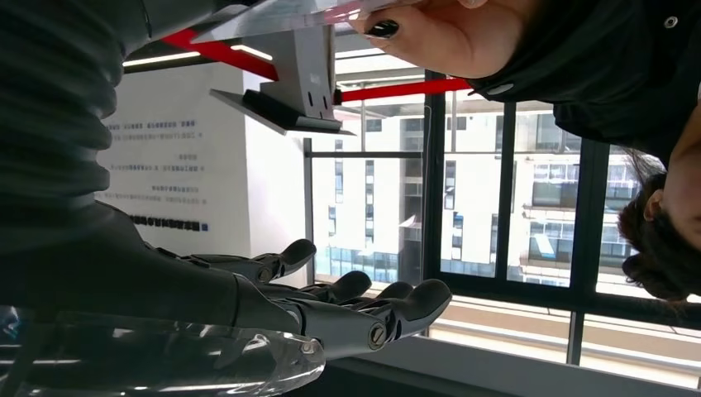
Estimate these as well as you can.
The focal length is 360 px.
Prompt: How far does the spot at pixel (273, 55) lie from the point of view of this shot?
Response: 1.23m

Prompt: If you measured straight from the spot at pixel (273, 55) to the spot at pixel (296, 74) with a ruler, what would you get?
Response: 0.12m

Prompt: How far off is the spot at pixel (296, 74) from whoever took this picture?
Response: 1.20m

